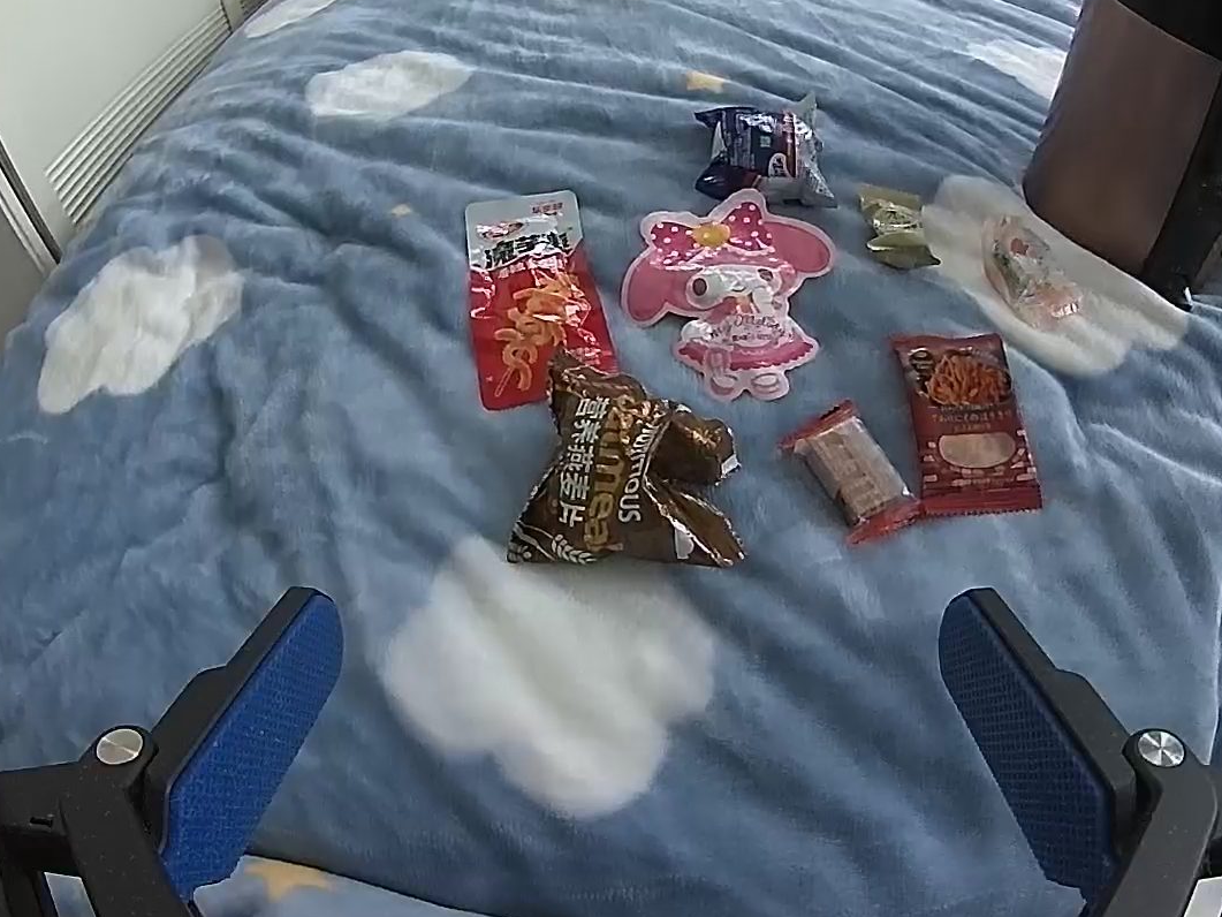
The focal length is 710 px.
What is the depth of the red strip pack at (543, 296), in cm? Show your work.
Physical span ≈ 6.3 cm
Endpoints: (467, 311), (594, 287)
Span in pixels = sqrt((594 - 467)^2 + (311 - 287)^2) = 129 px
Distance = focal length * physical span / span in pixels = 710 * 6.3 / 129 = 34.7 cm
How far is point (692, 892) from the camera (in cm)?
18.7
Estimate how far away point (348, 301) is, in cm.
35.4
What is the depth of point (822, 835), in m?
0.20
